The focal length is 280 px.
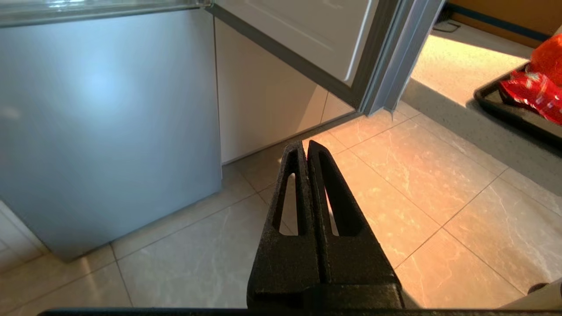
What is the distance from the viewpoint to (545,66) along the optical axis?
1.486 feet

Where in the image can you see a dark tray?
(505, 109)

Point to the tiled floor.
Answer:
(438, 184)

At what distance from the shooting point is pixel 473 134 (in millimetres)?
406

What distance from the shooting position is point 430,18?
35.5 centimetres
